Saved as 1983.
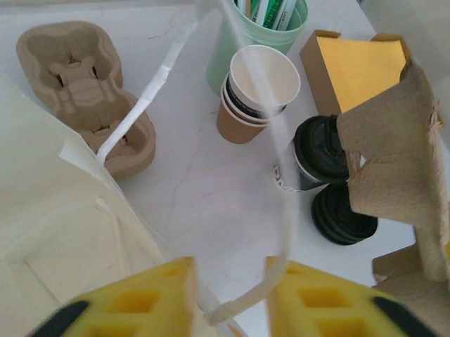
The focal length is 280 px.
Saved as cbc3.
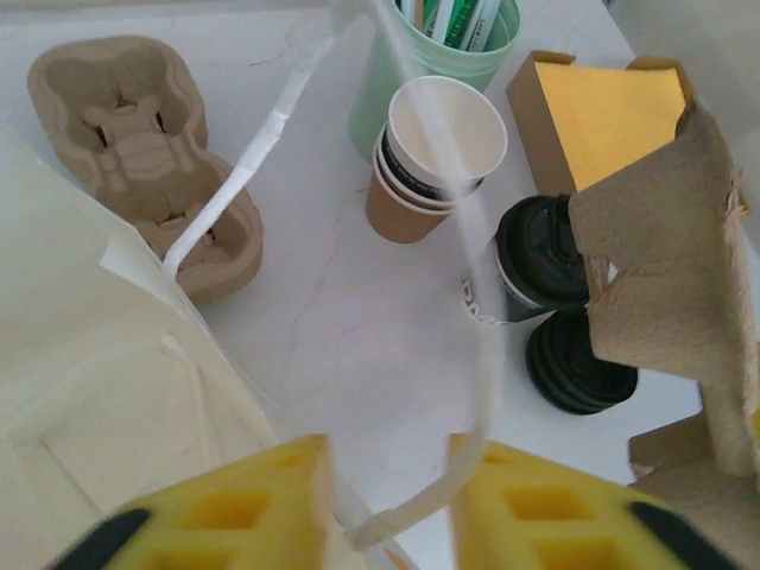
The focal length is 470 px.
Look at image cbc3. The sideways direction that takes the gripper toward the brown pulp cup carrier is right.
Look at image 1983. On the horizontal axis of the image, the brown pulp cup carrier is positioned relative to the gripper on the right.
